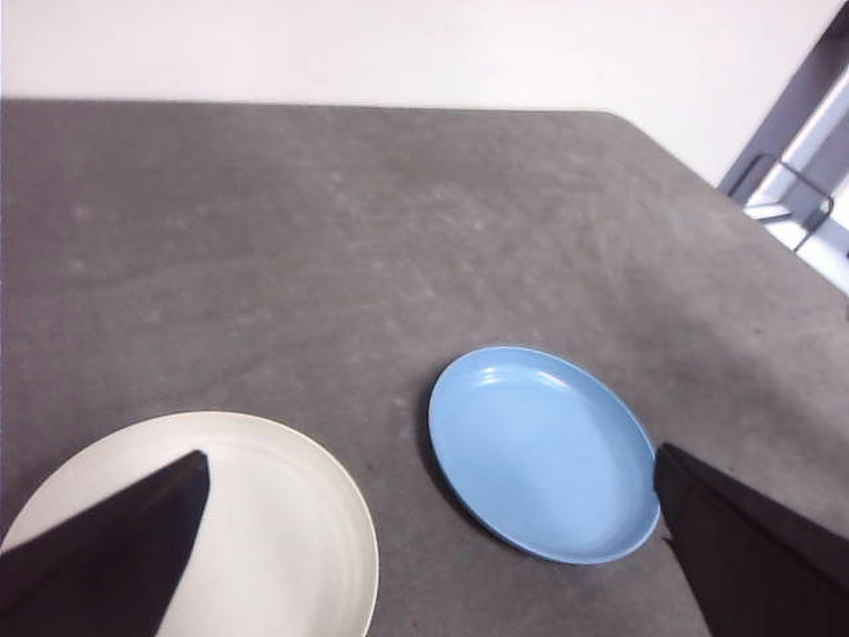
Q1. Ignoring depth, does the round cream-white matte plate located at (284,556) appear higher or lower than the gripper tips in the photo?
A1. Lower.

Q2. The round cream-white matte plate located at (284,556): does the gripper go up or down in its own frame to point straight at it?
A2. Down.

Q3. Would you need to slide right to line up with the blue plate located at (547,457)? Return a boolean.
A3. True

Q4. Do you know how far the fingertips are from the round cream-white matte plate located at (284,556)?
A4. ~30.1 cm.

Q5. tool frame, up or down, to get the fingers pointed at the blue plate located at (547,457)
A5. Down.

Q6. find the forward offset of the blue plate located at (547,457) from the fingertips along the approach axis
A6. ~32.5 cm.

